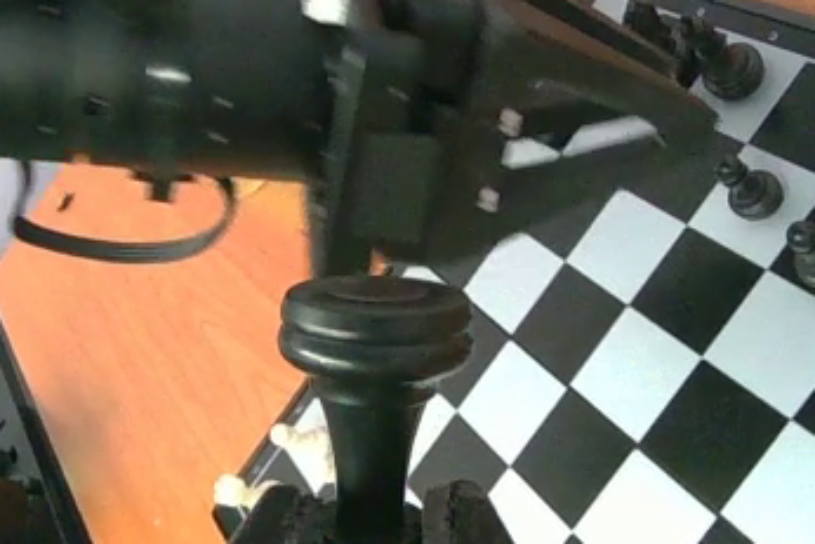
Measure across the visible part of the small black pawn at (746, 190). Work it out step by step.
Physical size ≈ 1.9 cm
Edge pixels: (720, 179), (780, 205)
Size in the image = sqrt((780 - 720)^2 + (205 - 179)^2) = 65 px
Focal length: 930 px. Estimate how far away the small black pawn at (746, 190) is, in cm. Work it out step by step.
Distance from the camera = focal length * physical size / size in the image = 930 * 1.9 / 65 = 27.2 cm
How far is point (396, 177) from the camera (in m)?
0.193
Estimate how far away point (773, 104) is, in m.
0.289
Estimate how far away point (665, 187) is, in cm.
30.4
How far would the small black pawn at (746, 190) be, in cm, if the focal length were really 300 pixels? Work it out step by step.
Distance from the camera = focal length * physical size / size in the image = 300 * 1.9 / 65 = 8.8 cm
